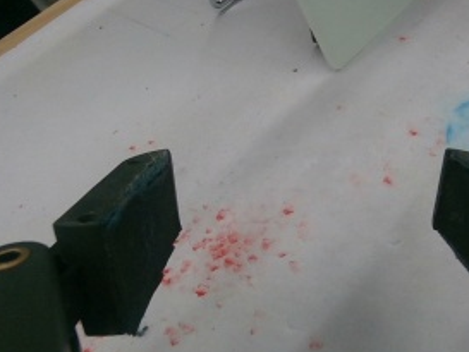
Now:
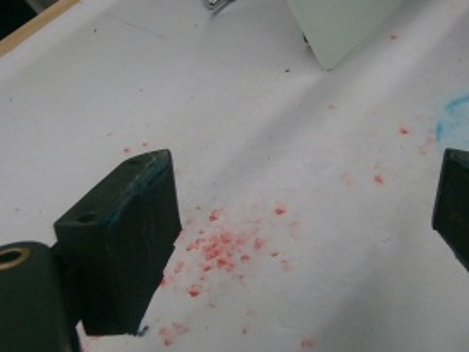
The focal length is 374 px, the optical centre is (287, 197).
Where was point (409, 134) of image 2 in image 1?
[418, 136]
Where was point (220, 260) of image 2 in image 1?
[227, 260]
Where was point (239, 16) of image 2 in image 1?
[246, 15]
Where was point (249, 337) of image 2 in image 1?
[257, 338]
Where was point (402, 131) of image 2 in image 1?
[411, 132]
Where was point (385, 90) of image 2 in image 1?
[394, 91]
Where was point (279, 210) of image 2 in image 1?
[287, 210]
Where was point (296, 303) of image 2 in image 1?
[304, 304]
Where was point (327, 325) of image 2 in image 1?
[336, 327]
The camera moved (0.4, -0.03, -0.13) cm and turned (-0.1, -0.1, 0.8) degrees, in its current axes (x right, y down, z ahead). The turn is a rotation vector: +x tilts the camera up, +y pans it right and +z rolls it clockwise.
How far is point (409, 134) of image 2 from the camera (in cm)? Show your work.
In image 1: (418, 136)
Lens distortion: small
Corrected for the turn = (418, 136) rotated by (0.1, 0.1, -0.8) degrees = (418, 133)
Disparity in x = 418 - 409 = 9 px, too small to triangulate
Depth ~ 17.3 cm
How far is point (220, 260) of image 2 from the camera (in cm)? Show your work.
In image 1: (227, 260)
Lens distortion: small
Corrected for the turn = (227, 260) rotated by (0.1, 0.1, -0.8) degrees = (229, 260)
Disparity in x = 229 - 220 = 9 px, too small to triangulate
Depth ~ 16.3 cm
